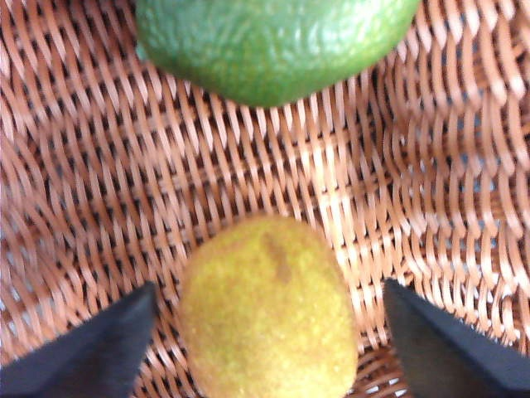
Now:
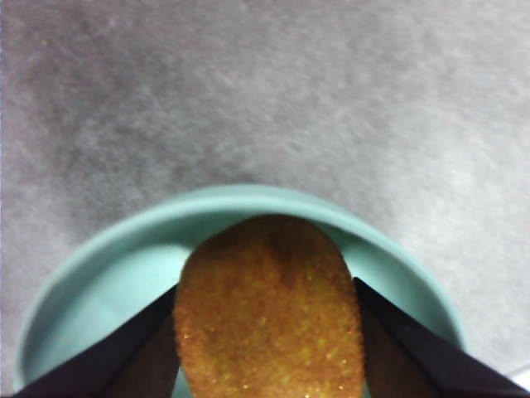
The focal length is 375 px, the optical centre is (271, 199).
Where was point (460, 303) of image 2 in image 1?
out of view
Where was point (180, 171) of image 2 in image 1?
out of view
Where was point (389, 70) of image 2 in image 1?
out of view
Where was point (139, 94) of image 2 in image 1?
out of view
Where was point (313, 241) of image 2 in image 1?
moved
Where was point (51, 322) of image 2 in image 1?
out of view
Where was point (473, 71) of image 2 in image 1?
out of view
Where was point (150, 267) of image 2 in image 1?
out of view
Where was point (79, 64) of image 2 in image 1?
out of view
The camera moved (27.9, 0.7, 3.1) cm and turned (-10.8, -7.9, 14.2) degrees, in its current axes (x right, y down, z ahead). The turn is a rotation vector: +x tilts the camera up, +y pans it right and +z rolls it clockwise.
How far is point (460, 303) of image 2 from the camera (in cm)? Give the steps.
In image 1: out of view, so can't triangulate
Estimated depth ≈ 16.2 cm
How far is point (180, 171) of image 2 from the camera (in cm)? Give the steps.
In image 1: out of view, so can't triangulate
Estimated depth ≈ 14.0 cm
